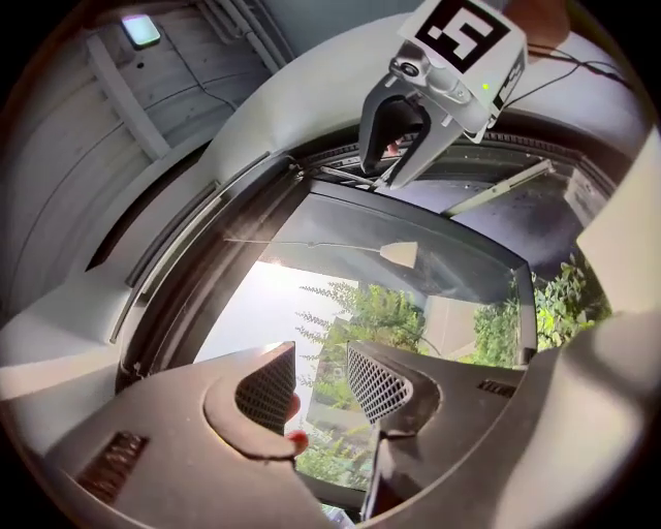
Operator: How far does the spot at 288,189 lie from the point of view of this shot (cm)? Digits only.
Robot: 41.6
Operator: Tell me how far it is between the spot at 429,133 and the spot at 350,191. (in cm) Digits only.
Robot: 33.9
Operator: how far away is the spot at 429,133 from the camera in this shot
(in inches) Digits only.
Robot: 4.1
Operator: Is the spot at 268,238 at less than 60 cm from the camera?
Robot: yes
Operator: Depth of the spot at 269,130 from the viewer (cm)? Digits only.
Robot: 41.5
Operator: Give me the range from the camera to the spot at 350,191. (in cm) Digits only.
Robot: 43.0
